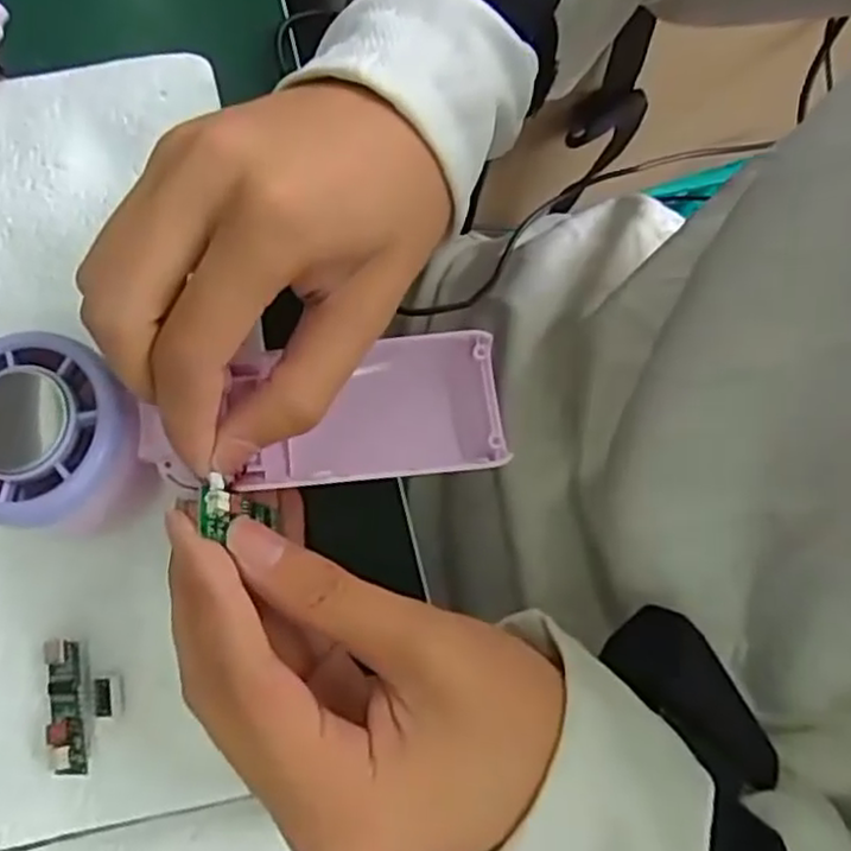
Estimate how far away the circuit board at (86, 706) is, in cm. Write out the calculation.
Edge pixels: (78, 641), (81, 775)
True size ≈ 4.3 cm
Size in the image = √((81 - 78)² + (775 - 641)²) = 134 px
Focal length ≈ 790 px
Distance from the camera = focal length · true size / size in the image = 790 · 4.3 / 134 = 25.4 cm
